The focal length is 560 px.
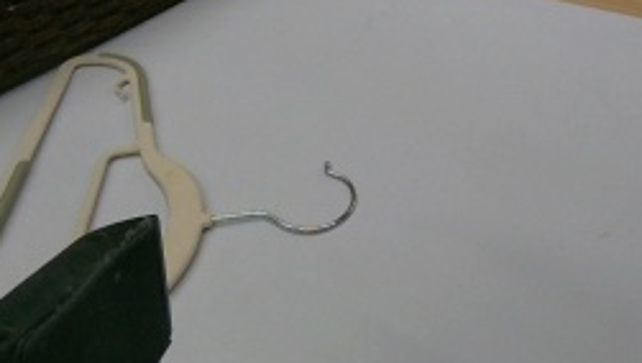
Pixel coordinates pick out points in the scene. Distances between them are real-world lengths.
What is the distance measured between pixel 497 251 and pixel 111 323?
0.704ft

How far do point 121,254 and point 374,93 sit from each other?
0.307 metres

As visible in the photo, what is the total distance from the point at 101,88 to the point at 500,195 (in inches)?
11.84

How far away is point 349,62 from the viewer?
40.6 centimetres

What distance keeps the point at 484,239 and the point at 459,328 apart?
5.3cm

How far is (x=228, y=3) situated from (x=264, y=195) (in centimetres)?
26.1

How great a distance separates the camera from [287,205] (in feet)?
0.993

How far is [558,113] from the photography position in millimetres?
329

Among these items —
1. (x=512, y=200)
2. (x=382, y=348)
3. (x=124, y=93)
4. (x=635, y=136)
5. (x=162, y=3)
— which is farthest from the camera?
(x=162, y=3)

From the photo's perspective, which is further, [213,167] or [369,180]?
[213,167]

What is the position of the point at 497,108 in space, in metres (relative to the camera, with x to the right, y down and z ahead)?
(0.110, -0.045, 0.340)

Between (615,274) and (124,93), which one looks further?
(124,93)

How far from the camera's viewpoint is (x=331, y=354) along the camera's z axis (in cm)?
23.2

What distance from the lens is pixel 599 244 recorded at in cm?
25.1

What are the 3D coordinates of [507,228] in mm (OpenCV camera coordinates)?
(92, 23, 267)

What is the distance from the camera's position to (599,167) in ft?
0.949

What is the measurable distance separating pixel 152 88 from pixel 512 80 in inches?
10.01

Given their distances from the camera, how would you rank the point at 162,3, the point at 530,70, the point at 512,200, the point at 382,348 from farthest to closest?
the point at 162,3 → the point at 530,70 → the point at 512,200 → the point at 382,348

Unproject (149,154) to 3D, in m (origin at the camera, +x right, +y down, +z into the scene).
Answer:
(-0.104, -0.016, 0.350)

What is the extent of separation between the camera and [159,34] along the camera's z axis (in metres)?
0.480

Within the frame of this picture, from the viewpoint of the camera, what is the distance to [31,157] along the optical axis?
0.366 m

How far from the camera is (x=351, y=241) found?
0.908ft
